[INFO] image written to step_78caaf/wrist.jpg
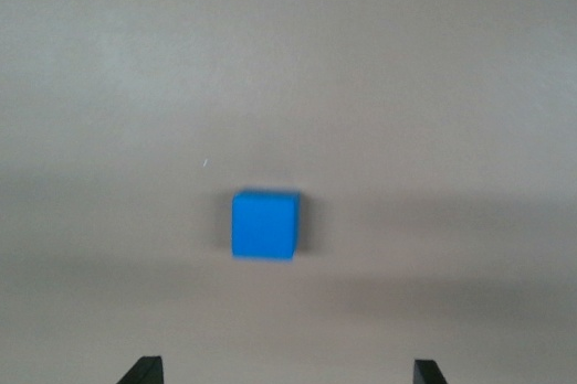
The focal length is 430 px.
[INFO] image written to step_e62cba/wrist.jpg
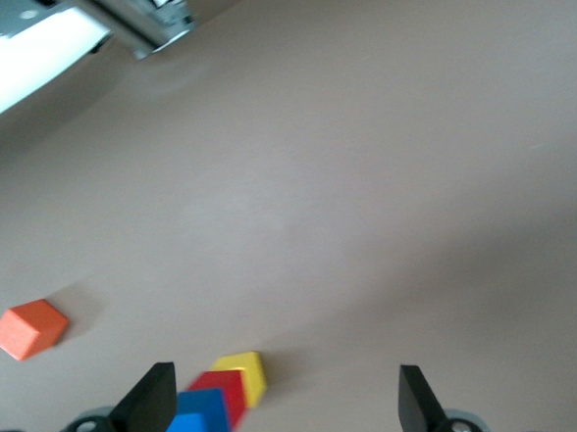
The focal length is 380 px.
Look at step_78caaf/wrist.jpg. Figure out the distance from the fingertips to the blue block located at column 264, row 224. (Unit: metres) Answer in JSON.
{"answer_m": 0.180}

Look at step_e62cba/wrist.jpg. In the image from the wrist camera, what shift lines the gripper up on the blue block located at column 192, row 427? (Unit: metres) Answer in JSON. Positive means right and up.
{"right_m": -0.096, "up_m": -0.127}

